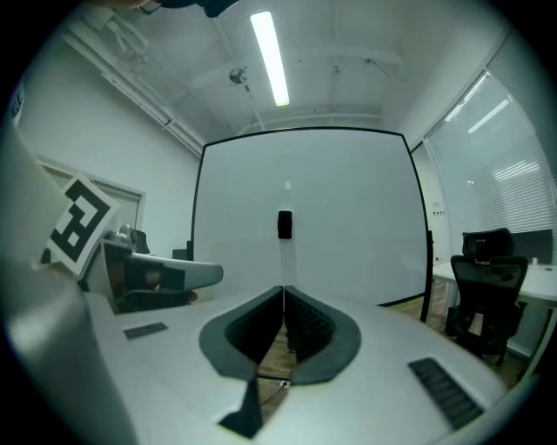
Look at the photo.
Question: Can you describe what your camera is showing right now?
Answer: A wide fisheye view of a white room, with my gripper's dark jaws in the foreground, a big whiteboard ahead and a black office chair on the right.

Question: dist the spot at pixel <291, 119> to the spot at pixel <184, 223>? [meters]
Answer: 2.83

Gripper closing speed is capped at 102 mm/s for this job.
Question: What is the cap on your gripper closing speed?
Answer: My gripper closing speed is capped at 102 mm/s.

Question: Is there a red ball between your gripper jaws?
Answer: No, there isn't.

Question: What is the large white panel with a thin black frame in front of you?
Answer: A whiteboard

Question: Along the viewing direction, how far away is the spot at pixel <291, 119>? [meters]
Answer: 2.17

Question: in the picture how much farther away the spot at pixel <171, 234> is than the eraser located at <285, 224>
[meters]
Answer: 1.33

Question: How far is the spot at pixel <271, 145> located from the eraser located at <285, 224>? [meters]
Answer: 0.40

